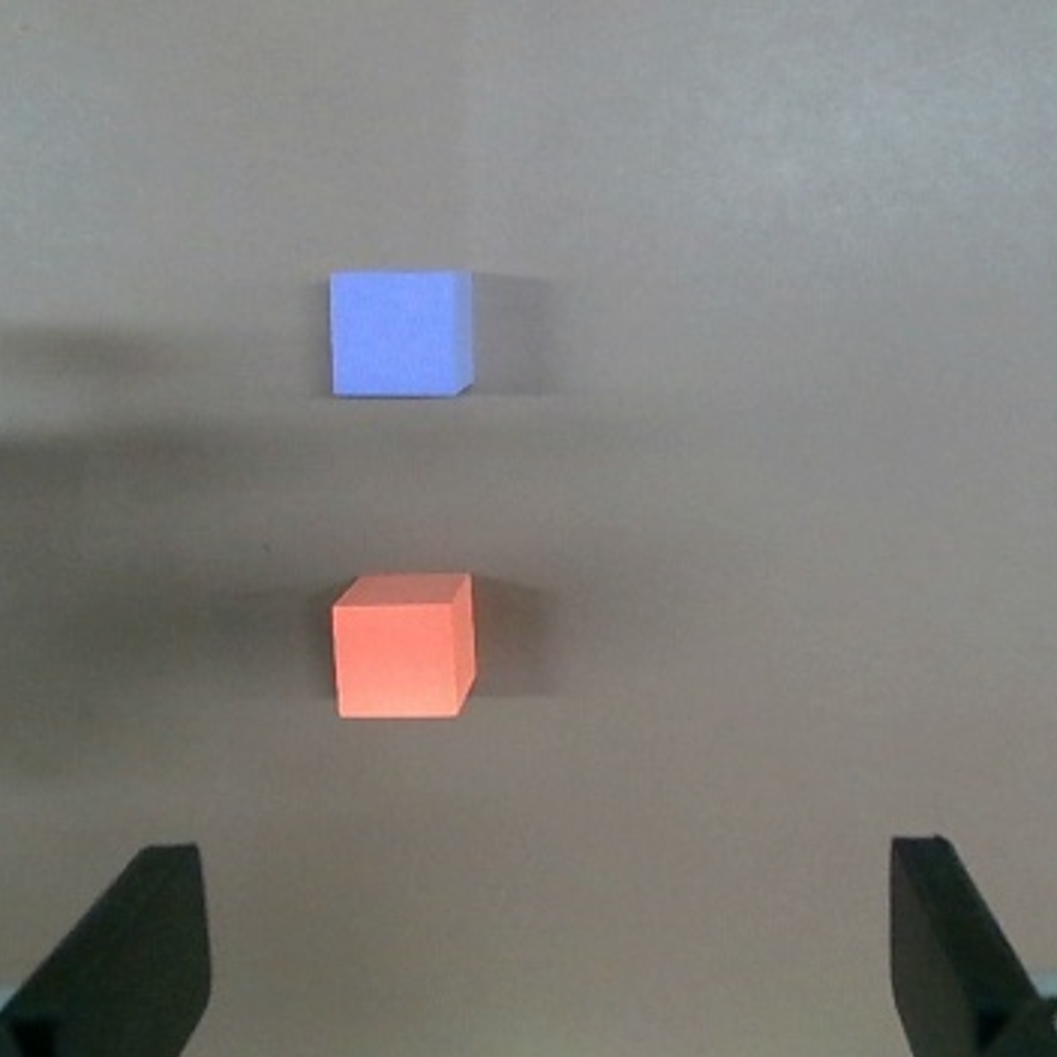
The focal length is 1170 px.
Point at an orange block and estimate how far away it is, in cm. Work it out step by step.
Location: (400, 626)
Endpoints: (403, 575), (403, 716)
Size in pixels = 716 − 575 = 141 px
Actual size ≈ 7.5 cm
Distance = focal length × actual size / size in pixels = 1170 × 7.5 / 141 = 62.2 cm
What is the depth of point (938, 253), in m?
0.60
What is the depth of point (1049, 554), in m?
0.63
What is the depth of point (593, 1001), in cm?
68.5
